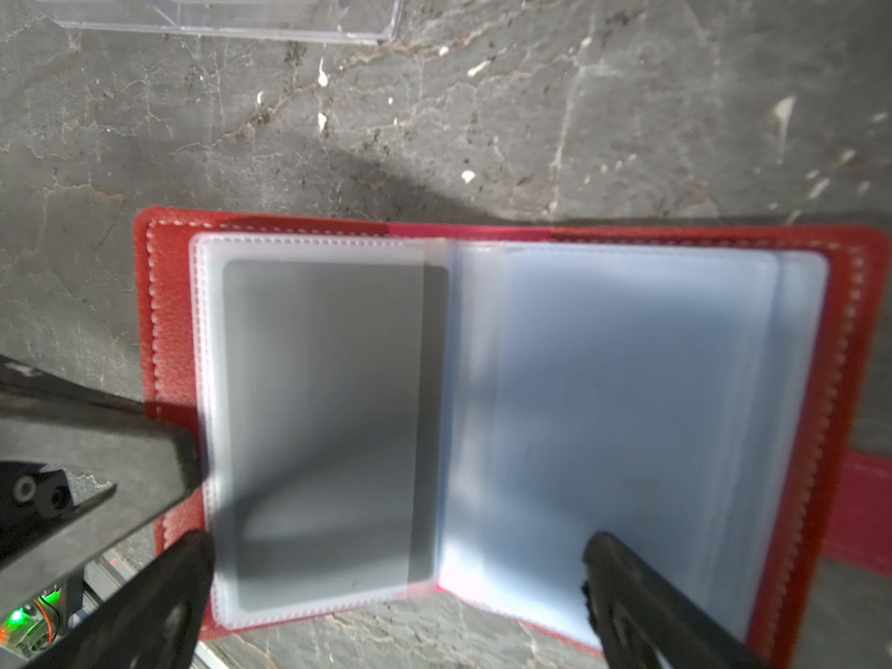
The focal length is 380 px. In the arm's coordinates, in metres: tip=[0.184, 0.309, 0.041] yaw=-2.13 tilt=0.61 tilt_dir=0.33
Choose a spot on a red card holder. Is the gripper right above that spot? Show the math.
Red card holder: pixel (854, 249)
Where the gripper would land: (418, 522)
Offset right in the image ≈ 0.083 m
Offset up in the image ≈ 0.067 m
Image right, in the arm's axes = (cos(yaw), sin(yaw)) = (cos(-2.13), sin(-2.13)) = (-0.531, -0.848)
Image up, in the arm's axes = (-sin(yaw), cos(yaw)) = (0.848, -0.531)
Move = offset right × image right + offset up × image up = 0.083 × (-0.531, -0.848) + 0.067 × (0.848, -0.531) = (0.013, -0.106) m
New position = tip + move = (0.184, 0.309) + (0.013, -0.106) = (0.197, 0.203) m
Distance to move = √(0.013² + (-0.106)²) = 0.107 m
Lined up (within 0.02 m)? 0.107 ≥ 0.02, so no
